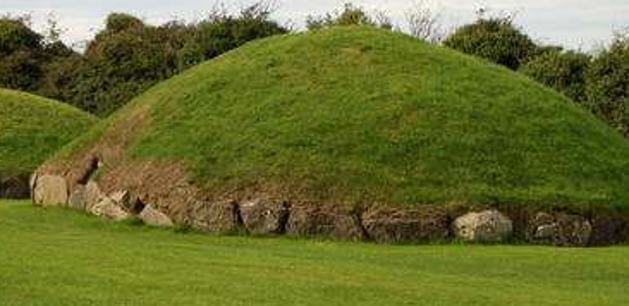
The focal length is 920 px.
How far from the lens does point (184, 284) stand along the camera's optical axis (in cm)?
1461

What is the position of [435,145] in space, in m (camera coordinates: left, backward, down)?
(-3.32, -25.77, -0.21)

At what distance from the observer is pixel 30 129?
42.0 meters

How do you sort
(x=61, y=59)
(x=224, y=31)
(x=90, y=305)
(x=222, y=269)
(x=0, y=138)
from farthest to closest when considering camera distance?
1. (x=61, y=59)
2. (x=224, y=31)
3. (x=0, y=138)
4. (x=222, y=269)
5. (x=90, y=305)

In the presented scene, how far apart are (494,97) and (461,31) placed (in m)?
16.3

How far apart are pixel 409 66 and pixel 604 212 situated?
8.68 m

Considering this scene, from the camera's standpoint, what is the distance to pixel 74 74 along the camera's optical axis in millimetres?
54477

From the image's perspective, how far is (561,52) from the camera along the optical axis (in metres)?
39.7

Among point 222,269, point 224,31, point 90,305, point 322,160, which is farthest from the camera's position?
point 224,31

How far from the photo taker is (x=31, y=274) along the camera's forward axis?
14997 mm

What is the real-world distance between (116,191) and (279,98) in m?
5.83

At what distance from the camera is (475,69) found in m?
30.9

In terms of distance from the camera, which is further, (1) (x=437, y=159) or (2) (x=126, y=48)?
(2) (x=126, y=48)

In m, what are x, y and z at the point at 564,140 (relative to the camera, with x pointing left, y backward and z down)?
(-7.15, -27.12, -0.37)

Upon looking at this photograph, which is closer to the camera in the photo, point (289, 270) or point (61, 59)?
point (289, 270)

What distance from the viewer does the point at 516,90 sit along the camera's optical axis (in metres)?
29.8

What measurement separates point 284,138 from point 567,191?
7747 mm

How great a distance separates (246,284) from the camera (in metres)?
14.9

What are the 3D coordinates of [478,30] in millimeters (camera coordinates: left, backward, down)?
(-7706, -44242, -5793)

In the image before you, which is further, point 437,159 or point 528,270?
point 437,159

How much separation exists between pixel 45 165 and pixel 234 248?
13016mm

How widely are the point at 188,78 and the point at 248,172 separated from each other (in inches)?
343

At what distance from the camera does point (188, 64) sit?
1908 inches
